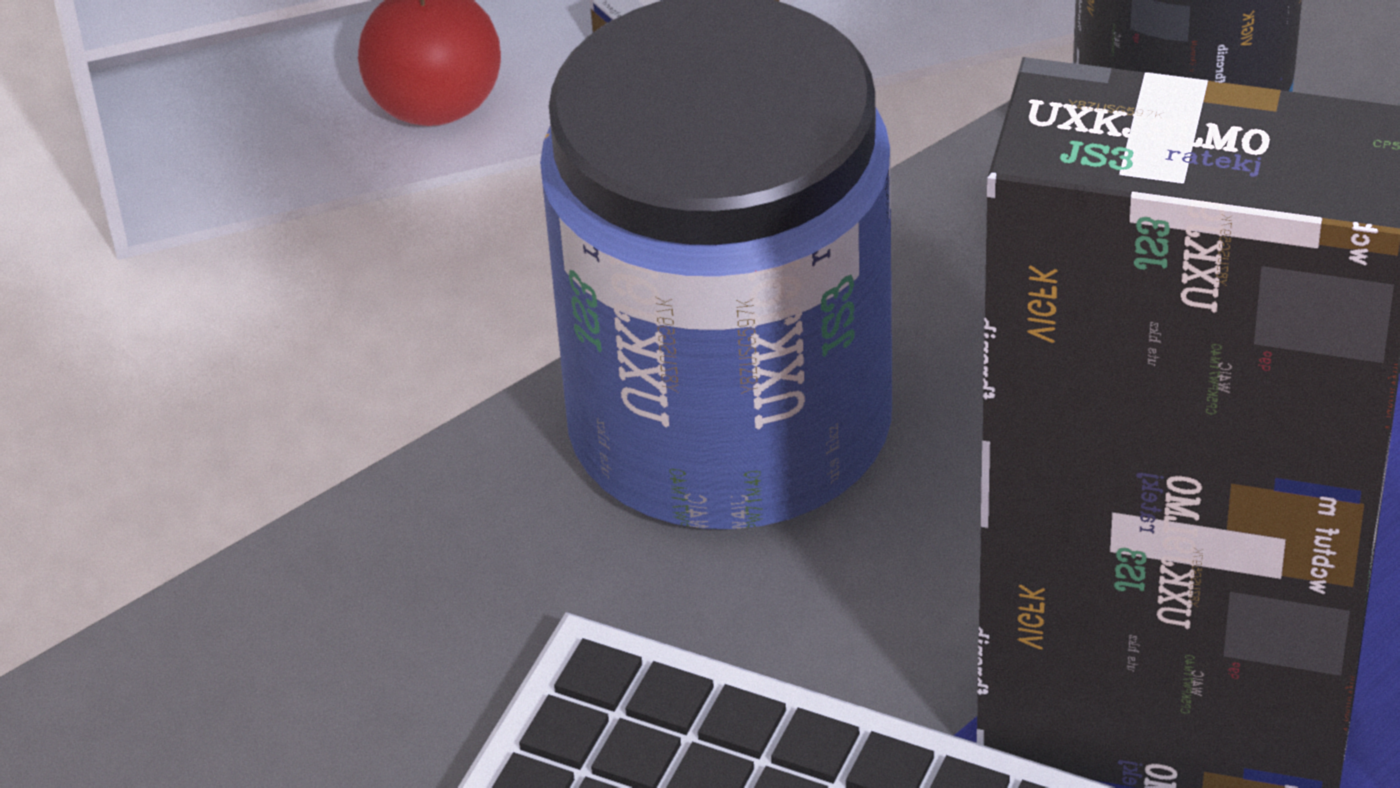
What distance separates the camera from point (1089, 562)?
0.79 meters

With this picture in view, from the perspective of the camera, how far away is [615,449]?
889 millimetres

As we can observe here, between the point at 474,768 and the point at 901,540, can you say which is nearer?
the point at 474,768

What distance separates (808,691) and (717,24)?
16.5 cm

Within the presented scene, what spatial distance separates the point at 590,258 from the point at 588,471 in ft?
0.28

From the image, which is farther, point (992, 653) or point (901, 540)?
point (901, 540)

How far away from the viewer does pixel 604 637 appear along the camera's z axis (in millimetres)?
861

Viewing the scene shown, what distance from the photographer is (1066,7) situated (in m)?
2.12

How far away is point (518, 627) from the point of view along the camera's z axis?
88.3 cm

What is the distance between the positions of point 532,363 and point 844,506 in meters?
1.05

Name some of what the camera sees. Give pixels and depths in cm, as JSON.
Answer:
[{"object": "jar", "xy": [721, 260], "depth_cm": 83.0}]

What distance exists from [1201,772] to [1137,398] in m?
0.12

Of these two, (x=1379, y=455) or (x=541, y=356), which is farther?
(x=541, y=356)

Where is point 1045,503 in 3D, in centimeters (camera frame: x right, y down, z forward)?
(7.6, 2.4, 77.5)

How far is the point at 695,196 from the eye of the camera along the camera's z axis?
0.82 meters

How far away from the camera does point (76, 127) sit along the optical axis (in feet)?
6.89

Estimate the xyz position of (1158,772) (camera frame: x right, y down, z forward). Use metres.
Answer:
(0.108, 0.089, 0.832)

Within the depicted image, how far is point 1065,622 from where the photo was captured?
0.80m
